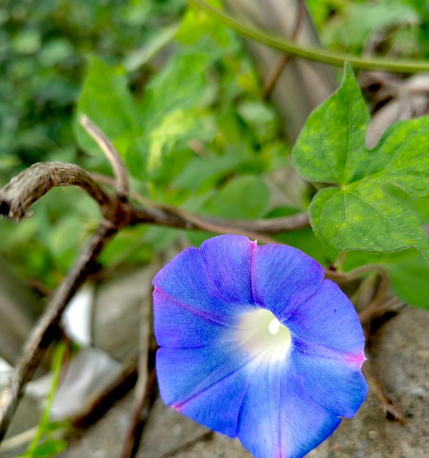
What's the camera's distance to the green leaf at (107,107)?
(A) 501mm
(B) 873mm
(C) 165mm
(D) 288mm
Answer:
D
